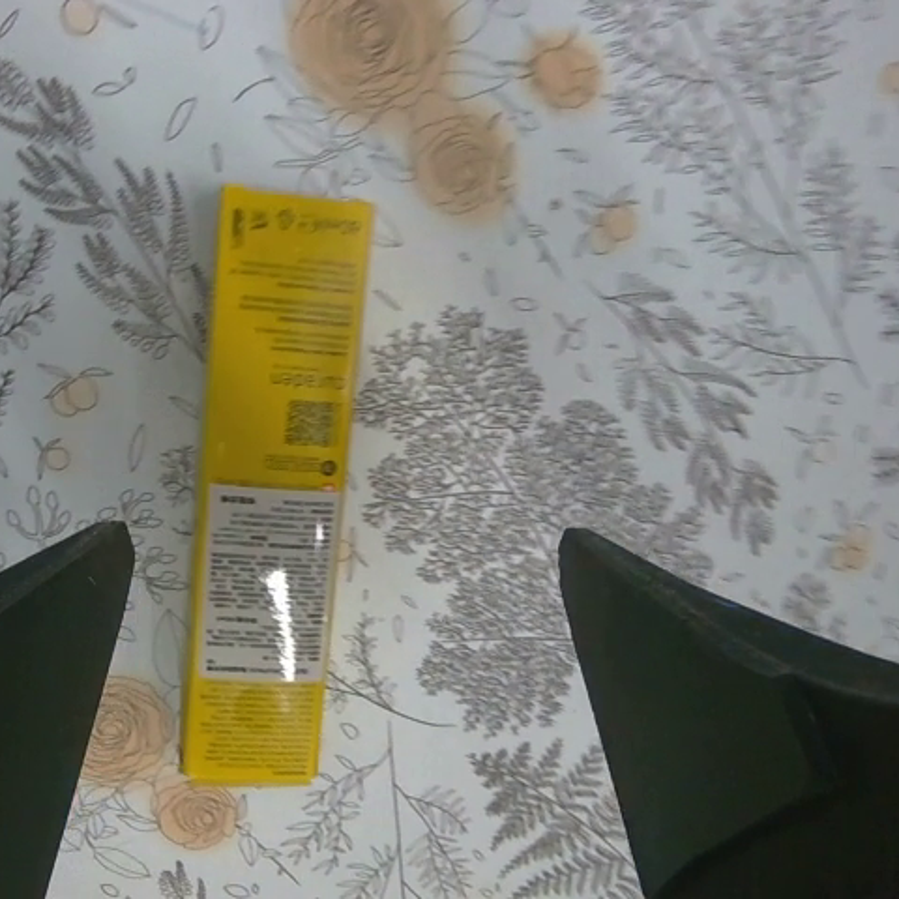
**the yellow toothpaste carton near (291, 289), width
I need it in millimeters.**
approx. 36 millimeters

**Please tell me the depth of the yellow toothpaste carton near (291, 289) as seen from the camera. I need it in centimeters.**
approx. 17.7 centimeters

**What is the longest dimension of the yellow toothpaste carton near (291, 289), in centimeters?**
approx. 15.7 centimeters

